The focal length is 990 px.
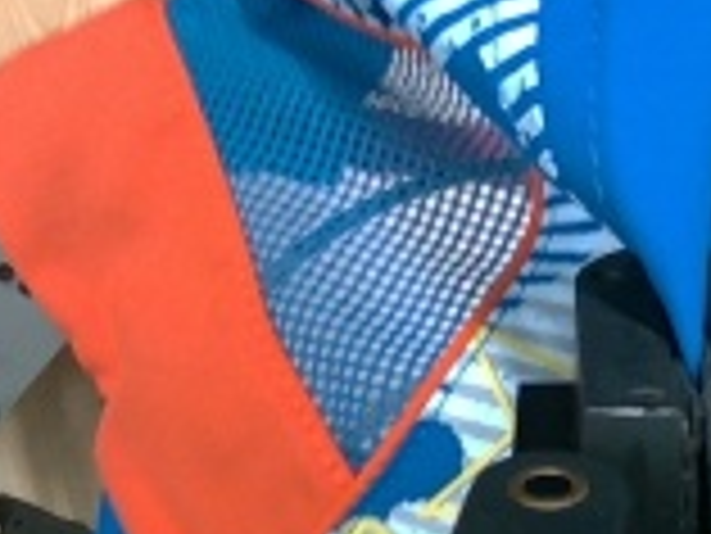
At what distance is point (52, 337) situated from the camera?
279 mm

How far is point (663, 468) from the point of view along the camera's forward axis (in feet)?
0.250

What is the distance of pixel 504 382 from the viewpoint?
123mm

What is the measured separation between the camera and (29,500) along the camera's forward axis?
378 millimetres

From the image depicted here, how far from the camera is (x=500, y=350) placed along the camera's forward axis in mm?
124

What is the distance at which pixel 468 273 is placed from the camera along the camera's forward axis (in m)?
0.129

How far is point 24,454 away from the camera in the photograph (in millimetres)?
383

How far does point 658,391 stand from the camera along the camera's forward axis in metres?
0.078
